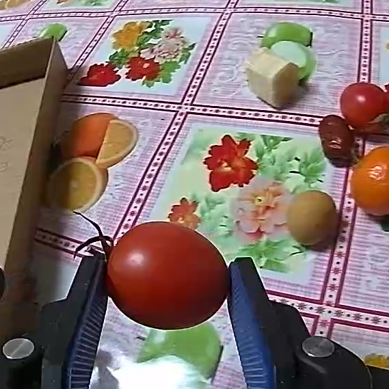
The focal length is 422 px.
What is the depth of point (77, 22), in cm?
42.5
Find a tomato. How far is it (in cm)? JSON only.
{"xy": [167, 283], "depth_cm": 10.5}
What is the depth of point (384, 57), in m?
0.277
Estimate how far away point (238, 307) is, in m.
0.102
